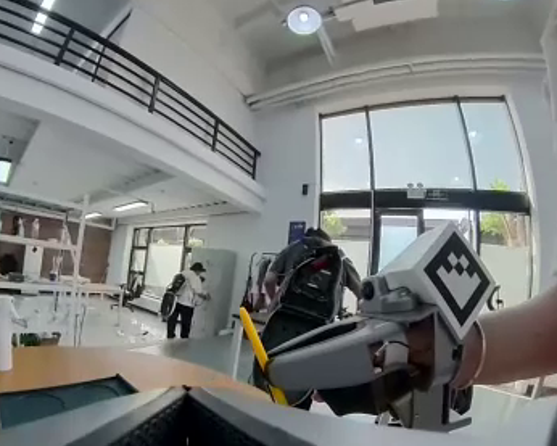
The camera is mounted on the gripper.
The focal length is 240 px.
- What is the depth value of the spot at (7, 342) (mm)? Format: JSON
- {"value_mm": 281}
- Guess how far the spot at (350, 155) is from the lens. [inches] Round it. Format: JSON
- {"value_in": 188}
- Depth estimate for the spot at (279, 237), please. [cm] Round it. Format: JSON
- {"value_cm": 462}
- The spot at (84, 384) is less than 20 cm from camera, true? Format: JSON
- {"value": false}
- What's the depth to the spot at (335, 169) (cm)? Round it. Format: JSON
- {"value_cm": 482}
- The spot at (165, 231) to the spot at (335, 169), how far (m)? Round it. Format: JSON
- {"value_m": 4.24}
